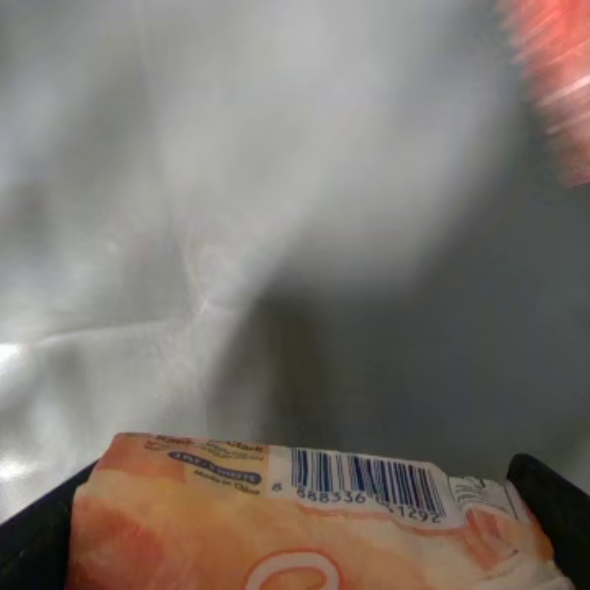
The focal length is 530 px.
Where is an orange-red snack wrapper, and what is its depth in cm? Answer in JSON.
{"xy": [204, 513], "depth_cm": 6.6}
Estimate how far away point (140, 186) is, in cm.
10.8
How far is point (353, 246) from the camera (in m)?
0.11
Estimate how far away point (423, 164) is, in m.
0.11
